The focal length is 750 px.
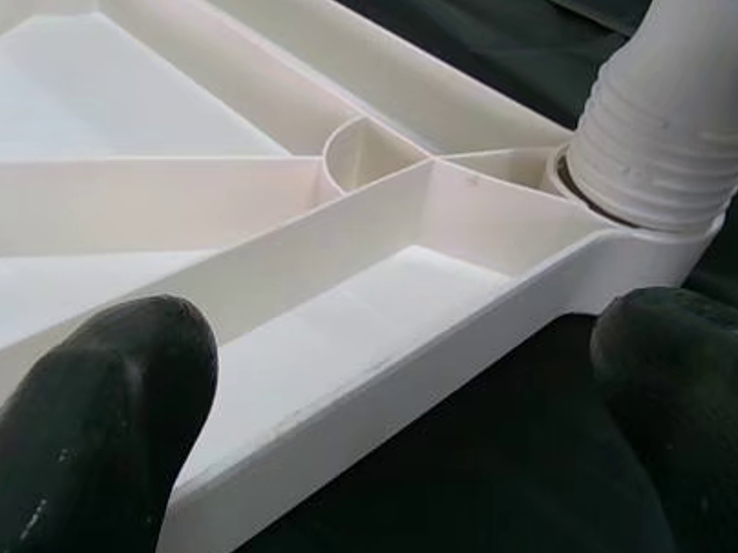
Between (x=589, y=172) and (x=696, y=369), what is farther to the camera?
(x=589, y=172)

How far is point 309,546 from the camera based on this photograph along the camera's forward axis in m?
0.16

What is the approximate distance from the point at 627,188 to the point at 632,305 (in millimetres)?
126

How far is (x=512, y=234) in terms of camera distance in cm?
22.3

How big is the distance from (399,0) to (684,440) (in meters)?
0.38

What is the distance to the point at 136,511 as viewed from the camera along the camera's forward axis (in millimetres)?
71

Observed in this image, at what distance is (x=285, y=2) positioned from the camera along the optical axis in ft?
1.03

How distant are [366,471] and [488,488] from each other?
0.03m

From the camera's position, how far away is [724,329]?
80 mm

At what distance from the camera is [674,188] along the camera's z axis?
0.678 feet

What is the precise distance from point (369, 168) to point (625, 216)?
0.08 meters

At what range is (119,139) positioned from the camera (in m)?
0.26

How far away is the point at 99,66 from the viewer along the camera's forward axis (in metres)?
0.30

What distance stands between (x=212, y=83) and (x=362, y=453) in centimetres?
17.7

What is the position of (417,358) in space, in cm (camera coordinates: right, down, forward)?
(1.1, 1.8, 16.6)

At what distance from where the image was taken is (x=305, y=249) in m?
0.20

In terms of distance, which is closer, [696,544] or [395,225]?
[696,544]

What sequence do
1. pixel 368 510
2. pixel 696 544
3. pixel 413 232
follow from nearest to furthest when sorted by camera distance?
pixel 696 544 < pixel 368 510 < pixel 413 232

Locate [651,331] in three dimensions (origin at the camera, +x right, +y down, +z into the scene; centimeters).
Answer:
(3.3, 0.6, 8.9)

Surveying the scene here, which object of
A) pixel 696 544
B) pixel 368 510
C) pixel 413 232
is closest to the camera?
pixel 696 544

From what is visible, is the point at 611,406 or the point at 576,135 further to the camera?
the point at 576,135

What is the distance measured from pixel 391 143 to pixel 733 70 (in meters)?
0.10

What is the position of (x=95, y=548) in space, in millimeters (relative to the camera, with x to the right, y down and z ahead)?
(-24, 23, 63)
